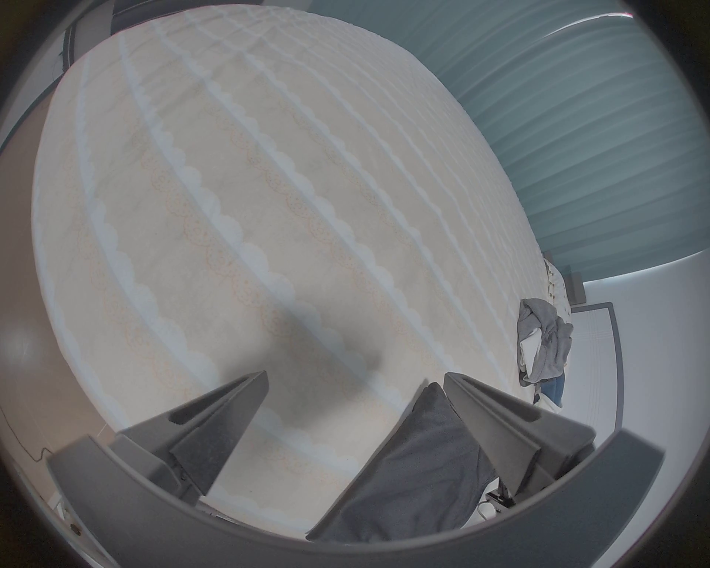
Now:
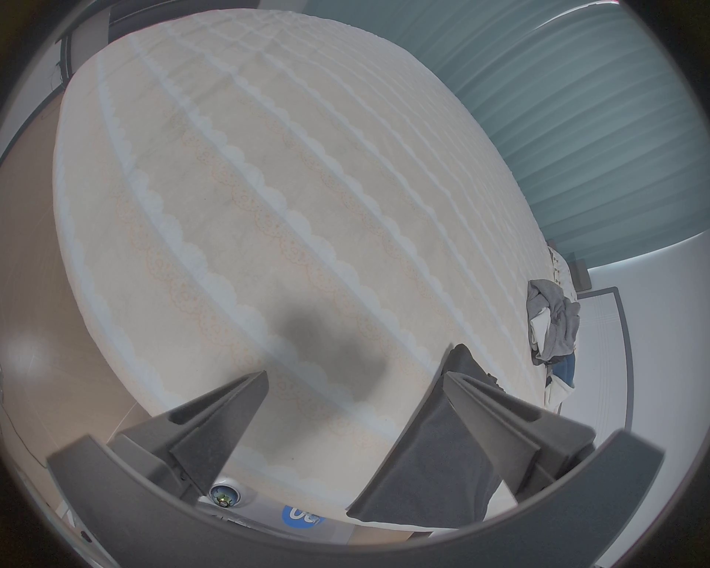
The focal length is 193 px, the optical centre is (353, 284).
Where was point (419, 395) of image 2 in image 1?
[385, 435]
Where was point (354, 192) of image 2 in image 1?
[324, 216]
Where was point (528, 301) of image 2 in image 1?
[519, 322]
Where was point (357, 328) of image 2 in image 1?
[316, 373]
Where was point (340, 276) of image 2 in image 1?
[299, 318]
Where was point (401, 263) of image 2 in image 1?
[373, 298]
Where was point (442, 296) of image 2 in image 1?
[420, 330]
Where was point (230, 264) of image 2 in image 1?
[181, 308]
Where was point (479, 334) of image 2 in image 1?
[460, 365]
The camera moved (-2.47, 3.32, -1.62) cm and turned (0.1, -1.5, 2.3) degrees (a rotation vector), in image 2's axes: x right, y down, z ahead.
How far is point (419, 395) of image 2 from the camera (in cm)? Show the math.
Match in image 1: (385, 435)
Lens distortion: too large to triangulate
Estimated depth ≈ 17.2 cm
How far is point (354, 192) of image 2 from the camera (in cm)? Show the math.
Match in image 1: (324, 216)
Lens distortion: small
Without the rotation = (324, 216) rotated by (-0.1, 1.5, -2.3) degrees = (326, 218)
Shift in x = 326 - 354 = -28 px
Pixels from centre = 326 - 353 = -27 px
Depth = (focal length * move right - pixels from centre * move ahead) / shift = (193 * (-2.47) - (-27) * (-1.62)) / (-28) = (-476.71 - 43.74) / (-28) = -520.45 / (-28) = 18.6 cm
